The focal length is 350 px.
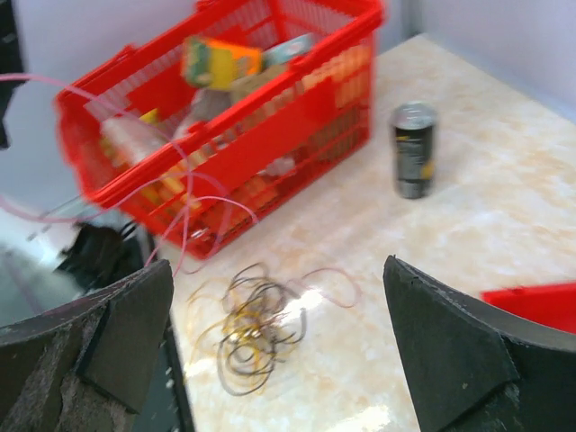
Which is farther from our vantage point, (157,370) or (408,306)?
(157,370)

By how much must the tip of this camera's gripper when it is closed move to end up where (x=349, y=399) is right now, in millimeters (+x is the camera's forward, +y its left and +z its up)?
(274, -78, -197)

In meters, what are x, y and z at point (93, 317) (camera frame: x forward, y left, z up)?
(0.086, 0.048, -0.024)

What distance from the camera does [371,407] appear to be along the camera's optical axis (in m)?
0.411

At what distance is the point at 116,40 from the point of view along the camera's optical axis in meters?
0.614

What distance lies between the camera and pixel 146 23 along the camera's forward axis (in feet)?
2.017

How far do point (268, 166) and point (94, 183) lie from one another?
236 mm

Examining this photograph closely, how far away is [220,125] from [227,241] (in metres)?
0.235

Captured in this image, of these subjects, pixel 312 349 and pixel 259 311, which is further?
pixel 259 311

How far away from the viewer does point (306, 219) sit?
23.20 inches

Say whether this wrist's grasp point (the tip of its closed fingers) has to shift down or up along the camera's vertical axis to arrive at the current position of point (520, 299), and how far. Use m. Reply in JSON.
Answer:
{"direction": "down", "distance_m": 0.064}

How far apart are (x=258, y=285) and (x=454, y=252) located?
0.940ft

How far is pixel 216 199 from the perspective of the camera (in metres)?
0.513

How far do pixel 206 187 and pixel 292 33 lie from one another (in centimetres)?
38.4

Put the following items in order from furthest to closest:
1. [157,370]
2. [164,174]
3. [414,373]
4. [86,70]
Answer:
[86,70] → [157,370] → [164,174] → [414,373]

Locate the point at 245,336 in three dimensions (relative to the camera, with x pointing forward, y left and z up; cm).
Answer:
(50.5, 6.1, -16.8)

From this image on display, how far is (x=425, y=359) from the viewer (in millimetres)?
107

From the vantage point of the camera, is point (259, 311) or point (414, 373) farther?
point (259, 311)

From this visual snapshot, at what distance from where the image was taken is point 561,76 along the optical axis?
21.65 inches

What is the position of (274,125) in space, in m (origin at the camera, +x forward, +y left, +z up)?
(0.477, 0.019, 0.126)

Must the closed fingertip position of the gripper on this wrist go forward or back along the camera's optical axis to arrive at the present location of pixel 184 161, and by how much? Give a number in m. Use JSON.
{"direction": "forward", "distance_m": 0.280}

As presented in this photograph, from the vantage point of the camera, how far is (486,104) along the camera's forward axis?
61.6cm

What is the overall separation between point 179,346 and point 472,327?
517mm

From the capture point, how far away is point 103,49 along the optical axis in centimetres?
61.5

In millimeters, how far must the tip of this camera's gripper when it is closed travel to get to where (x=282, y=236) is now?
435

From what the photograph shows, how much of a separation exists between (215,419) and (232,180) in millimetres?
320

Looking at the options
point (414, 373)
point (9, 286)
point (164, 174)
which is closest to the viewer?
point (414, 373)
